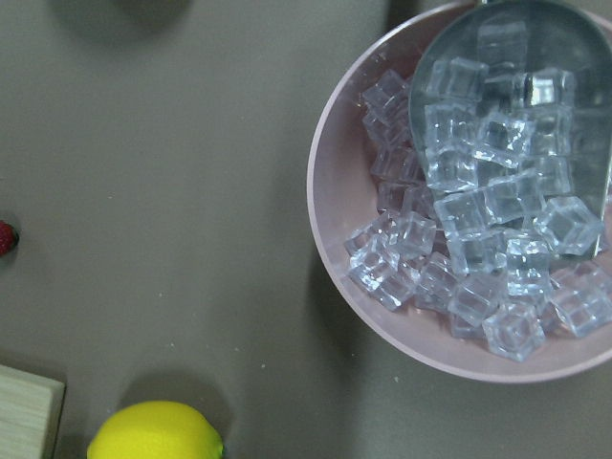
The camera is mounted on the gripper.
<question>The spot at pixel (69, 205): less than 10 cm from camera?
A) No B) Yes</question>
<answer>A</answer>
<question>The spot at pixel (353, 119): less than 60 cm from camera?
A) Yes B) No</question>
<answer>A</answer>
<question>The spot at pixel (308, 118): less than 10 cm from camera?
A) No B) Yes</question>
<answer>A</answer>
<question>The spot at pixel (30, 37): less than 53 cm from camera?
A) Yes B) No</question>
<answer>A</answer>
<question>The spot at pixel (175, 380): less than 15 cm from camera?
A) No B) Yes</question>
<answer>A</answer>
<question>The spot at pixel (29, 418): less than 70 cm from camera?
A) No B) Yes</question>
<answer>B</answer>
